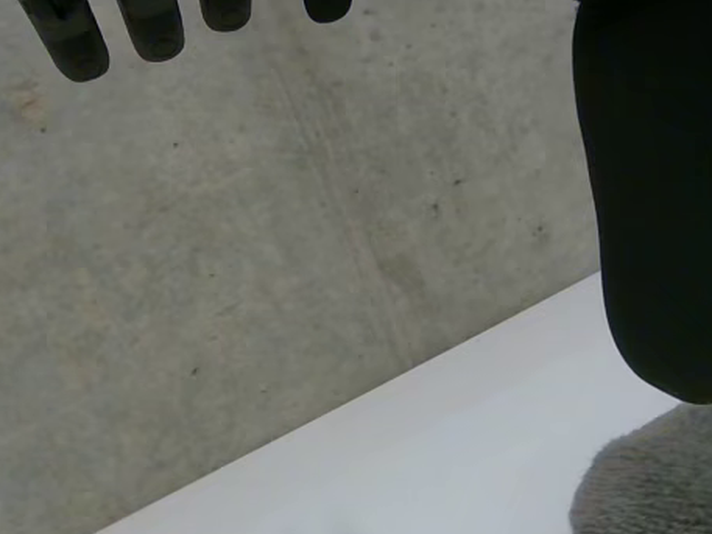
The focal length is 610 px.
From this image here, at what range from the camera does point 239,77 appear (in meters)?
0.626

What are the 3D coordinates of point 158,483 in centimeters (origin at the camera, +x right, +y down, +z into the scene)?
(-19.5, 21.3, 60.3)

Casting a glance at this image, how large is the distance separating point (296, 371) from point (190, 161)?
242 millimetres

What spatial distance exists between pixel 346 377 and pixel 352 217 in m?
0.172

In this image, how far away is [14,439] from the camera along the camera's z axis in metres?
0.569

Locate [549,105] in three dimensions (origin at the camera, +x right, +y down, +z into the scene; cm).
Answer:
(23.2, -19.5, 73.0)

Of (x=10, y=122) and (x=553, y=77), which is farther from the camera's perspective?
(x=553, y=77)

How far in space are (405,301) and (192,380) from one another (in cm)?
24.0

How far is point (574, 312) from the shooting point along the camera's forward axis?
0.638 meters

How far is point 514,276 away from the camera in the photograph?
2.350 ft

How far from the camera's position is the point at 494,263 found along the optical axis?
0.709m

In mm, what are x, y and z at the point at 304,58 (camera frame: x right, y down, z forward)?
(-55, -224, 646)

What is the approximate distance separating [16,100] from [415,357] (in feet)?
1.570

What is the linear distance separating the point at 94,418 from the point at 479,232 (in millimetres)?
450

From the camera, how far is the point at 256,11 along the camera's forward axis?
631 mm

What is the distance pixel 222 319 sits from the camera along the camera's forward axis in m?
0.622

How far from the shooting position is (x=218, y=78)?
2.037 ft

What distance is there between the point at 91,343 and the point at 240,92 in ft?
0.957

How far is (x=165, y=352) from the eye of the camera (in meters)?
0.607
